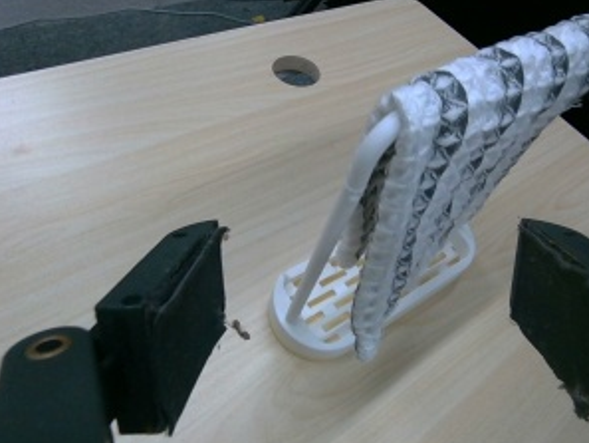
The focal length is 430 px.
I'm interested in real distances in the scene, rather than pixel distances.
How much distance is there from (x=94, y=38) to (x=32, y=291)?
4.317 feet

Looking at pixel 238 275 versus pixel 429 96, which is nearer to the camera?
pixel 429 96

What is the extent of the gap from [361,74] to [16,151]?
0.317m

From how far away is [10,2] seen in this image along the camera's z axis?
138.3 cm

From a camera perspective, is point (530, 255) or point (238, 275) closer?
point (530, 255)

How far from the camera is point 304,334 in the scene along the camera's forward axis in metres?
0.260

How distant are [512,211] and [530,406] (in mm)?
171

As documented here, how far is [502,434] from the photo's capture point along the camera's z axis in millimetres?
266

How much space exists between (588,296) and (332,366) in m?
0.230

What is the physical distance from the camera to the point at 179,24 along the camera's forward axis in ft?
4.812

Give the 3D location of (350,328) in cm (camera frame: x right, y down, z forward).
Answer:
(3.6, 6.8, 27.3)

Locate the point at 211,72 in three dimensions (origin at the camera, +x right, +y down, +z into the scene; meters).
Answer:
(-0.078, -0.142, 0.417)

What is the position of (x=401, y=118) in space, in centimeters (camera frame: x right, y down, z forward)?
(3.3, -3.1, 12.8)

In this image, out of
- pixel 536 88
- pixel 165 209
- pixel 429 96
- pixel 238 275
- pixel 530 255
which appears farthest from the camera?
pixel 165 209

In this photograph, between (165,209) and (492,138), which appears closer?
(492,138)

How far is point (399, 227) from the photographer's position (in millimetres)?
154

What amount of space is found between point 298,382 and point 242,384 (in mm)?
34

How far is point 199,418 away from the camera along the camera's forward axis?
249mm

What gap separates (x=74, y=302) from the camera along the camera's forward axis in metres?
0.276

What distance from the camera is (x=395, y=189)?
0.466ft

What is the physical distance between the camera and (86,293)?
280 mm

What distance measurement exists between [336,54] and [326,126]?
11.7 centimetres

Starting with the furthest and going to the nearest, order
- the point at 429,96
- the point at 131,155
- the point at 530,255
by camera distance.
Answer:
the point at 131,155 → the point at 429,96 → the point at 530,255
